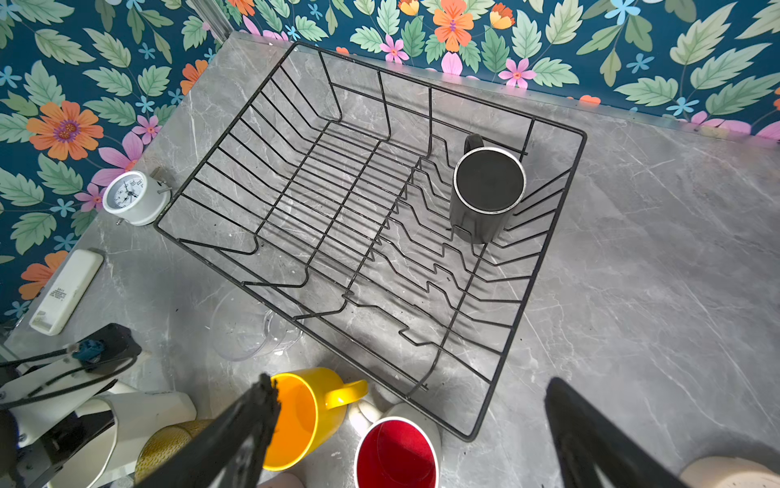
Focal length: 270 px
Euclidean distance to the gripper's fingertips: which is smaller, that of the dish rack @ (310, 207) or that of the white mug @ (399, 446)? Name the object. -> The white mug.
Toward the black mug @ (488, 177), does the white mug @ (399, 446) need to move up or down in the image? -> Up.
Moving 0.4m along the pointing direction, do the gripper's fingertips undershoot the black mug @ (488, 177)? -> No.
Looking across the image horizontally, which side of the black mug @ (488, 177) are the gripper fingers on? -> Left.
